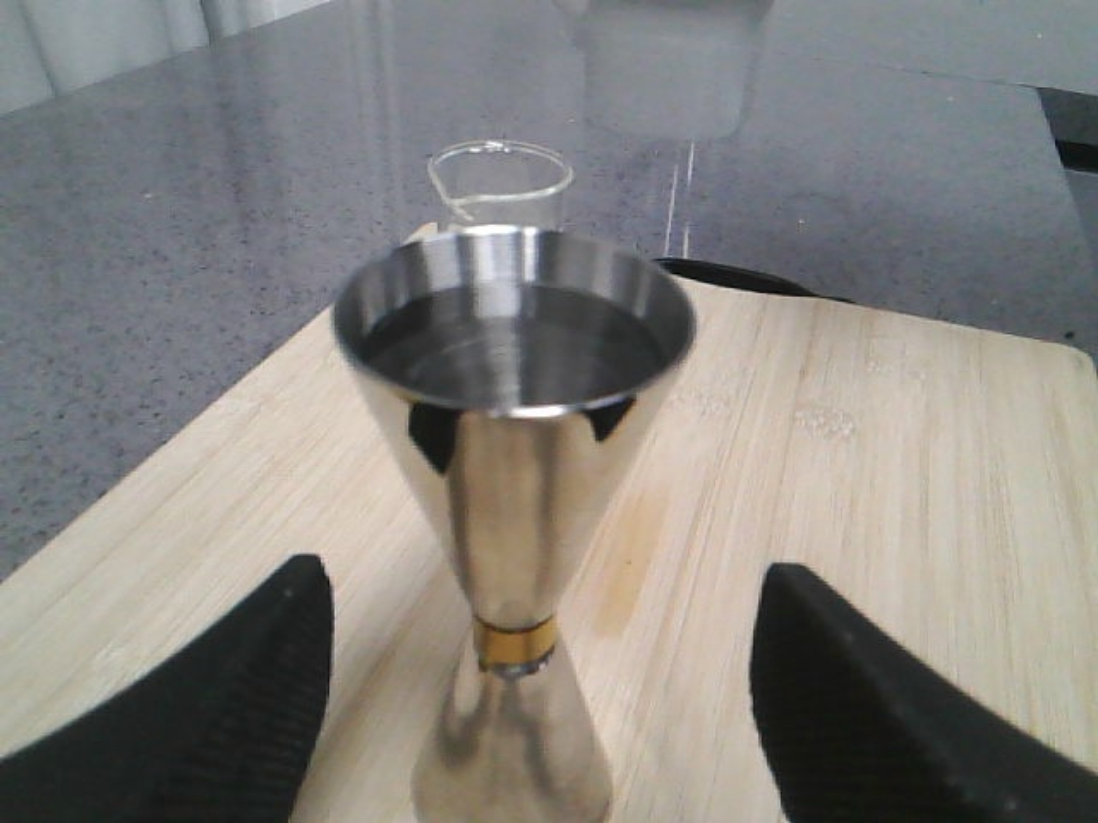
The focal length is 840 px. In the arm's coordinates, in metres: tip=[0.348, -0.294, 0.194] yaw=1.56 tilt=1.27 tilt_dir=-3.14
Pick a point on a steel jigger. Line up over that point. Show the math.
Steel jigger: pixel (517, 498)
Where the gripper would land: (547, 617)
Gap right in the image ≈ -0.004 m
Gap up in the image ≈ 0.002 m
Image right, in the arm's axes = (cos(yaw), sin(yaw)) = (cos(1.56), sin(1.56)) = (0.011, 1.000)
Image up, in the arm's axes = (-sin(yaw), cos(yaw)) = (-1.000, 0.011)
Move = gap right × image right + gap up × image up = -0.004 × (0.011, 1.000) + 0.002 × (-1.000, 0.011) = (-0.002, -0.004) m
Target = tip + move = (0.348, -0.294) + (-0.002, -0.004) = (0.346, -0.298) m
Distance to move = √((-0.002)² + (-0.004)²) = 0.004 m
Lined up to begin with (within 0.02 m)? 0.004 < 0.02, so yes
